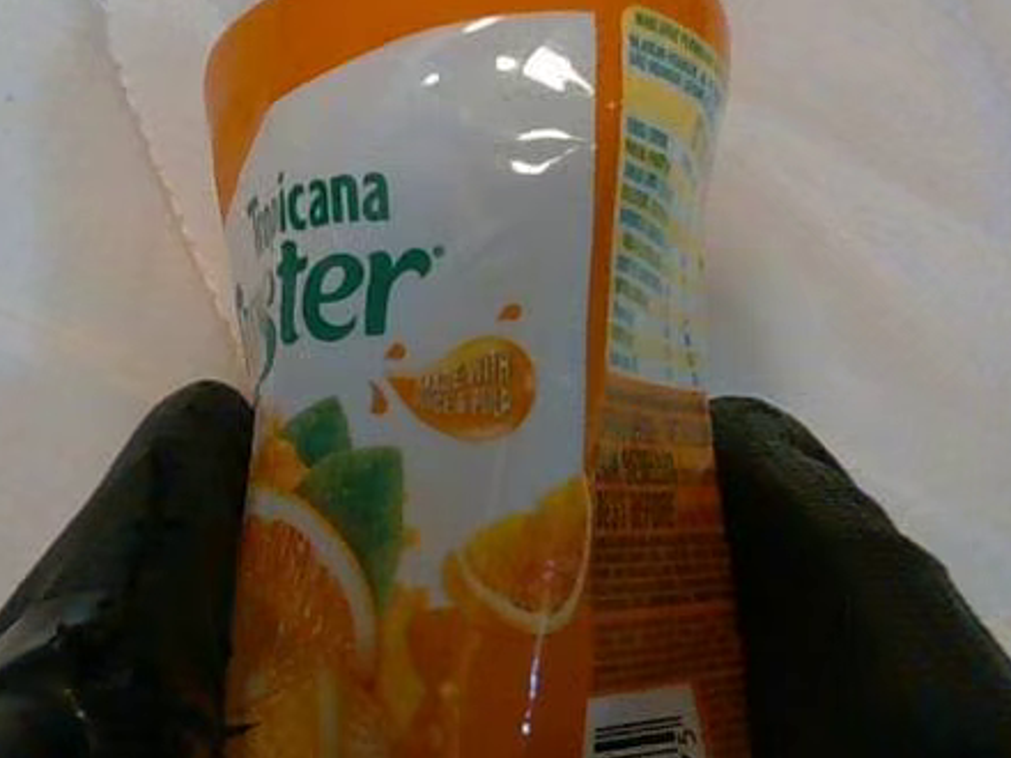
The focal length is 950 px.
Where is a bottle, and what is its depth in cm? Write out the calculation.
Pixel: (467, 76)
Endpoints: (249, 360), (699, 354)
Size in pixels = sqrt((699 - 249)^2 + (360 - 354)^2) = 450 px
Real size ≈ 4.0 cm
Distance = focal length * real size / size in pixels = 950 * 4.0 / 450 = 8.4 cm
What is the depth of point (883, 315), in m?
0.126
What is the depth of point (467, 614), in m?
0.070
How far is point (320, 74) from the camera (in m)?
0.082
